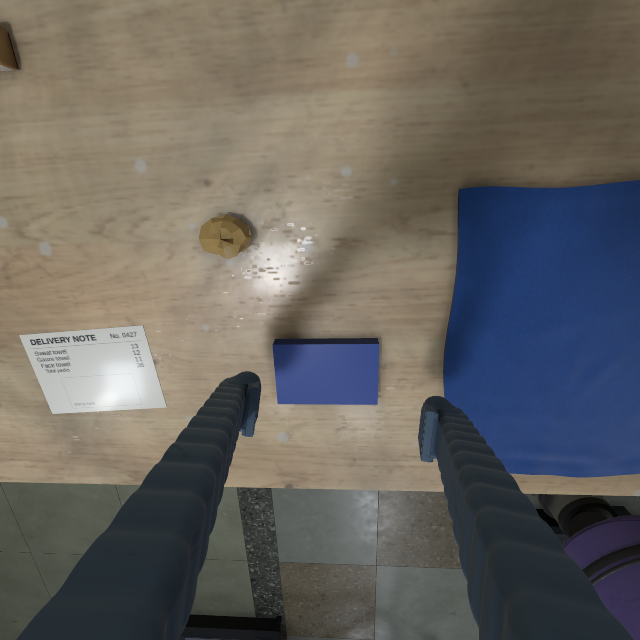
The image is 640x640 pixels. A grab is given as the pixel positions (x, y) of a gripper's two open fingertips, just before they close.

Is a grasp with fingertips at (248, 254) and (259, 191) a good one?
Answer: No

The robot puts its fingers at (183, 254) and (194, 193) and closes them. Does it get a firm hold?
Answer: No

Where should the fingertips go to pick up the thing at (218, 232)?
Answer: [[222, 265], [233, 204]]

